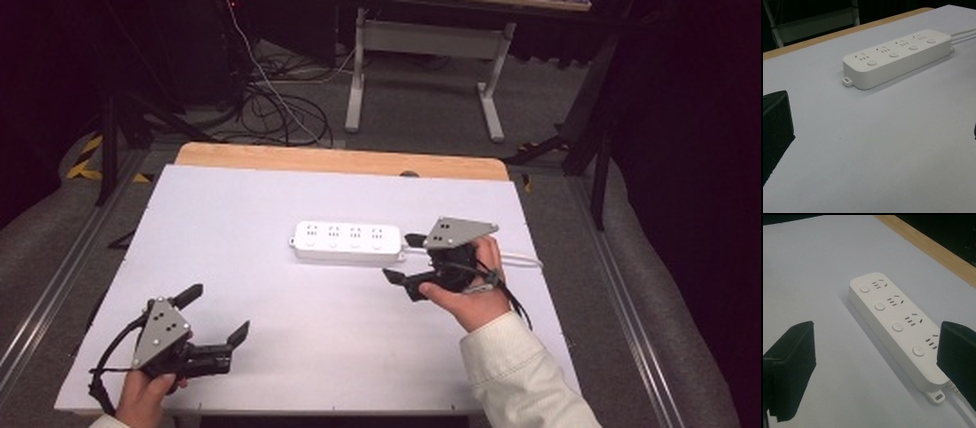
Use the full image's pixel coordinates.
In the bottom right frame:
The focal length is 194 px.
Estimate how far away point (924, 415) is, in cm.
22.0
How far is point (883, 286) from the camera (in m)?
0.309
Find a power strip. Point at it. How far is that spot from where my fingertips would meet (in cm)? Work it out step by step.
Where the fingertips would meet: at (870, 332), depth ≈ 11.2 cm
Power strip: at (893, 321), depth ≈ 26.4 cm
Ahead = object depth - fingertip depth = 26.4 - 11.2 = 15.2 cm
Right of the fingertips ≈ 4.4 cm
Down from the fingertips ≈ -0.6 cm
Straight-line distance = √(ahead² + right² + down²) = √(15.2² + 4.4² + (-0.6)²) = 15.8 cm
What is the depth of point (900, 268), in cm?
40.0
